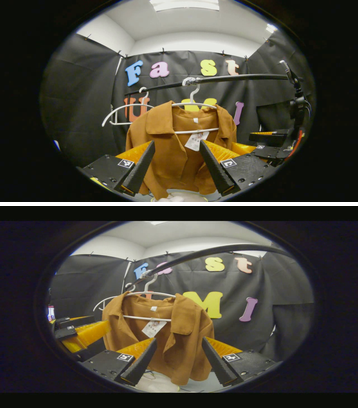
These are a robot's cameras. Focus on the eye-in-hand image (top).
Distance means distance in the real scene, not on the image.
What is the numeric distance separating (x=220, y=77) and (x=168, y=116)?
18.1 cm

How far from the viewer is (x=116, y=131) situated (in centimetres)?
74.4

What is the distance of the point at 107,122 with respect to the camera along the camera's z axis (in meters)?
0.66

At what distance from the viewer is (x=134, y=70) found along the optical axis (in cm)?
86.0

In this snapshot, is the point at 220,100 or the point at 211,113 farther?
the point at 220,100

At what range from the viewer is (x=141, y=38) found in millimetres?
1449

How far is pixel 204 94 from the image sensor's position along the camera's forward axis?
2.638 feet

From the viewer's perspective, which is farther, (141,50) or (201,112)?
(141,50)

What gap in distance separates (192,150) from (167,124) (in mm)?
148

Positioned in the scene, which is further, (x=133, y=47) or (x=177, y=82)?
(x=133, y=47)

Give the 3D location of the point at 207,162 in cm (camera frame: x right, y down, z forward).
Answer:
(3.7, 9.1, 9.4)

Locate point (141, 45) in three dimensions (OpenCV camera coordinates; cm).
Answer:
(-83.2, -134.8, 140.3)

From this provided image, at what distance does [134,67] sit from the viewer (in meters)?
0.86

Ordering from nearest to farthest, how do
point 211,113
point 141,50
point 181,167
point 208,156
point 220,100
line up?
point 208,156, point 181,167, point 211,113, point 220,100, point 141,50

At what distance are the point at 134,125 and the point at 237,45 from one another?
183.3cm

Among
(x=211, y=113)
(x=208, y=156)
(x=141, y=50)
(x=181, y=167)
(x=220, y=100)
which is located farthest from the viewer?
(x=141, y=50)

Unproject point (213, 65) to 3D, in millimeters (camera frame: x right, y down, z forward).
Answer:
(347, -450, 837)

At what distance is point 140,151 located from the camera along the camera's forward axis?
0.10 m

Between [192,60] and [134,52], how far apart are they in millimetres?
1383

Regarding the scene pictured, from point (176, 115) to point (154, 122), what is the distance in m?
0.07

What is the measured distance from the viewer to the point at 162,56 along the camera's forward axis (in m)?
0.90

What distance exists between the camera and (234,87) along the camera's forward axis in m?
0.78

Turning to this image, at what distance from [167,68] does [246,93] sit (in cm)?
86.4
